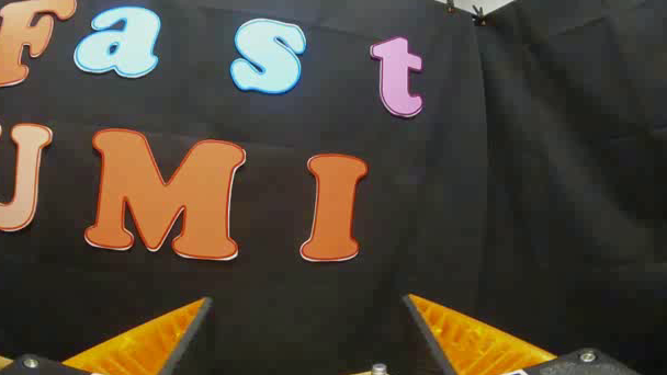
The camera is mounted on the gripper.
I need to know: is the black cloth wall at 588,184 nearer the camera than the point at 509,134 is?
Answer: Yes.
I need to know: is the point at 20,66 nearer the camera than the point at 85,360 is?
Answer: No.
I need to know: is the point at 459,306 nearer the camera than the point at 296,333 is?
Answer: No.
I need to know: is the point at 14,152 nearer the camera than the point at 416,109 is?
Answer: Yes.
